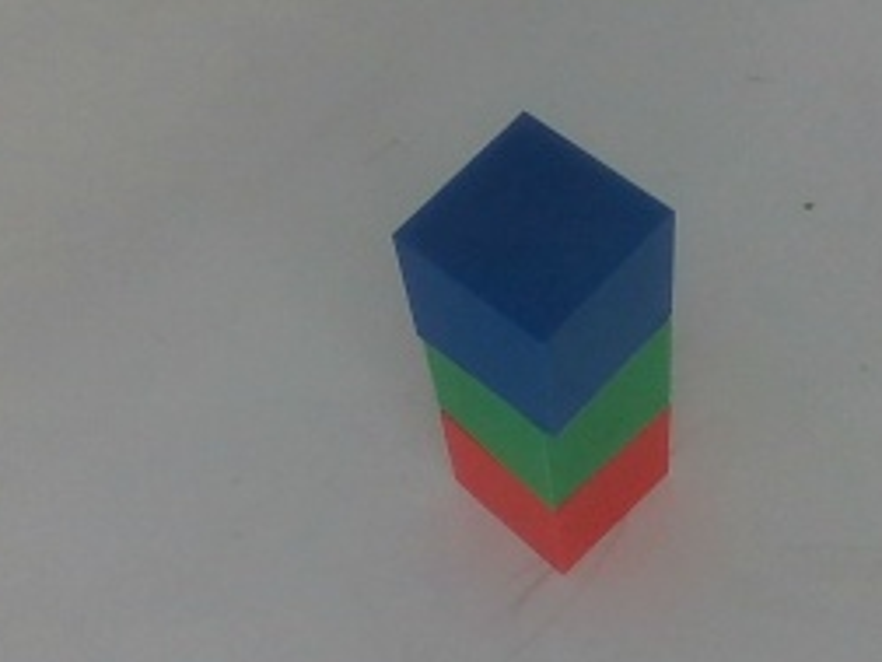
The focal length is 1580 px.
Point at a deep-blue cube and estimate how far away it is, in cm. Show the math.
Pixel: (537, 243)
Endpoints: (451, 178), (629, 356)
Span in pixels = √((629 − 451)² + (356 − 178)²) = 252 px
Real span ≈ 6.5 cm
Depth = focal length × real span ÷ span in pixels = 1580 × 6.5 ÷ 252 = 40.8 cm
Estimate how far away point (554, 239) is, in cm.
38.9
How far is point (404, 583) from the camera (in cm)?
51.1
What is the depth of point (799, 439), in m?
0.53
